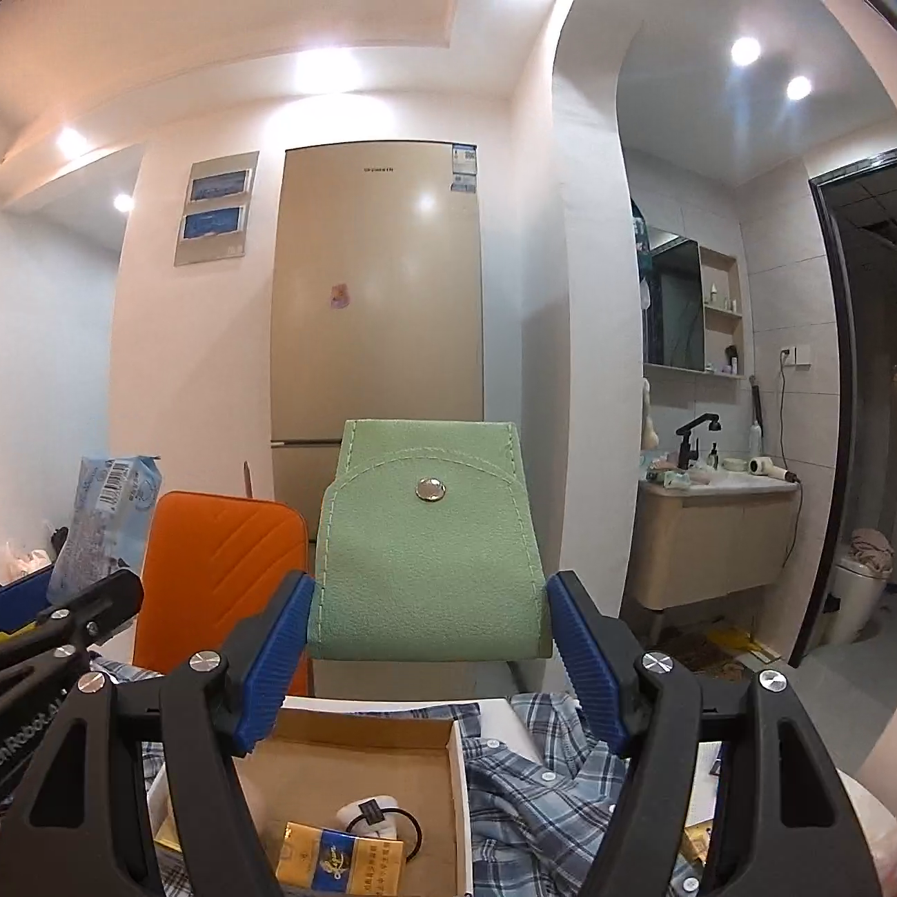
Pick the nearer of the green snap-button pouch @ column 428, row 553 and the blue plaid shirt @ column 542, row 794. Tell me briefly.
Answer: The green snap-button pouch, I think.
How wide should I open the fingers to get around the green snap-button pouch @ column 428, row 553? Tell me briefly.
Answer: Something like 2.6 in.
How far do you reckon the blue plaid shirt @ column 542, row 794 is from the green snap-button pouch @ column 428, row 553? Answer in a sentence.
Answer: That's roughly 11.1 in.
